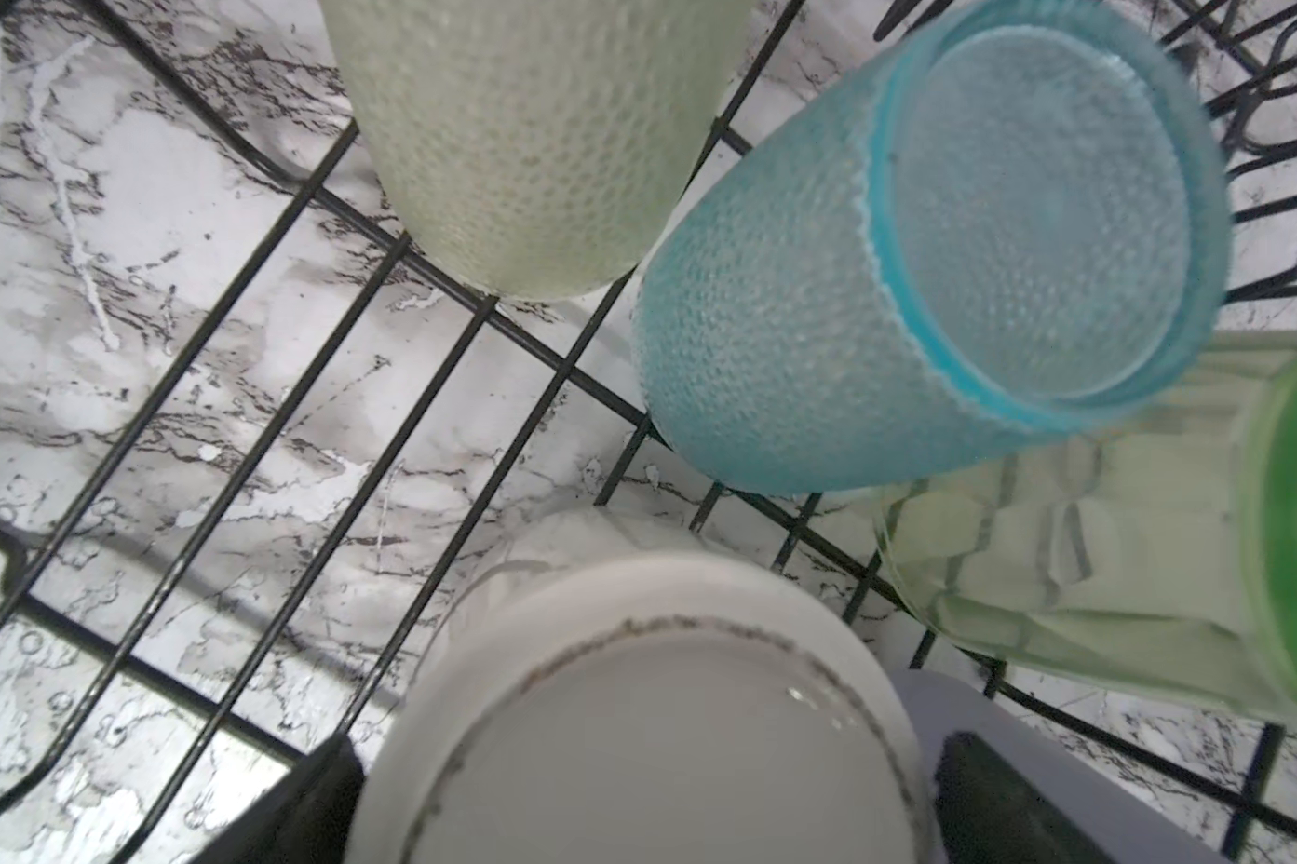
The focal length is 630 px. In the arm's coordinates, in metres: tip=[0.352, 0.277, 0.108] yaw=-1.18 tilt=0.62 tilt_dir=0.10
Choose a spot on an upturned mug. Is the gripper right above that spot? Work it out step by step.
Upturned mug: pixel (631, 849)
Going straight down, the gripper lands at: (641, 776)
Gap right in the picture ≈ -0.004 m
Gap up in the picture ≈ -0.002 m
Picture right, in the arm's axes = (cos(yaw), sin(yaw)) = (cos(-1.18), sin(-1.18)) = (0.381, -0.925)
Picture up, in the arm's axes = (-sin(yaw), cos(yaw)) = (0.925, 0.381)
Move = gap right × picture right + gap up × picture up = -0.004 × (0.381, -0.925) + (-0.002) × (0.925, 0.381) = (-0.003, 0.003) m
Target = tip + move = (0.352, 0.277) + (-0.003, 0.003) = (0.349, 0.280) m
Length of the move = √((-0.003)² + 0.003²) = 0.004 m
Lined up (within 0.02 m)? 0.004 < 0.02, so yes
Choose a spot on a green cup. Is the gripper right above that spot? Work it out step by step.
Green cup: pixel (1232, 540)
Going straight down, the gripper lands at: (641, 776)
Gap right in the picture ≈ 0.088 m
Gap up in the picture ≈ 0.033 m
Picture right, in the arm's axes = (cos(yaw), sin(yaw)) = (cos(-1.18), sin(-1.18)) = (0.381, -0.925)
Picture up, in the arm's axes = (-sin(yaw), cos(yaw)) = (0.925, 0.381)
Move = gap right × picture right + gap up × picture up = 0.088 × (0.381, -0.925) + 0.033 × (0.925, 0.381) = (0.064, -0.069) m
Target = tip + move = (0.352, 0.277) + (0.064, -0.069) = (0.416, 0.208) m
Length of the move = √(0.064² + (-0.069)²) = 0.094 m
Lined up (within 0.02 m)? 0.094 ≥ 0.02, so no
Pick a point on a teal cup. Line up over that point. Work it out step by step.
Teal cup: pixel (895, 270)
Going straight down, the gripper lands at: (641, 776)
Gap right in the picture ≈ 0.024 m
Gap up in the picture ≈ 0.065 m
Picture right, in the arm's axes = (cos(yaw), sin(yaw)) = (cos(-1.18), sin(-1.18)) = (0.381, -0.925)
Picture up, in the arm's axes = (-sin(yaw), cos(yaw)) = (0.925, 0.381)
Move = gap right × picture right + gap up × picture up = 0.024 × (0.381, -0.925) + 0.065 × (0.925, 0.381) = (0.069, 0.003) m
Target = tip + move = (0.352, 0.277) + (0.069, 0.003) = (0.421, 0.280) m
Length of the move = √(0.069² + 0.003²) = 0.069 m
Lined up before moving (within 0.02 m)? 0.069 ≥ 0.02, so no
